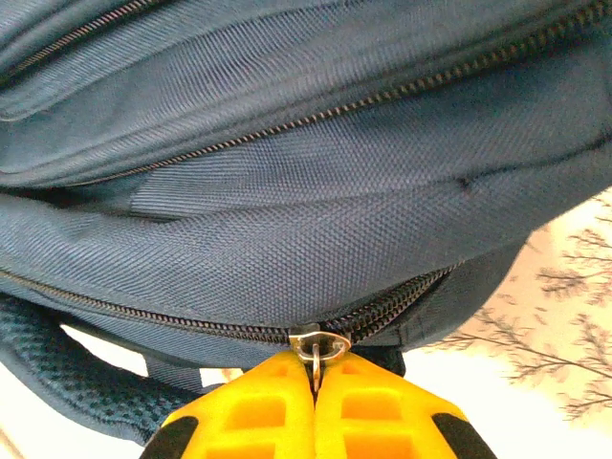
<question>Can you tell how far the point at <503, 434> is from the camera? (Unit: centimeters) Round it.</question>
<answer>16</answer>
<question>Depth to the point at <521, 443>, please. (Unit: centimeters) Round it.</question>
<answer>16</answer>
<question>The point at <309, 390> is how far from the camera? (Unit: centimeters) Round it.</question>
<answer>7</answer>
<question>How far is the point at <111, 135> from where the picture was taken? (Unit: centimeters) Round it.</question>
<answer>8</answer>
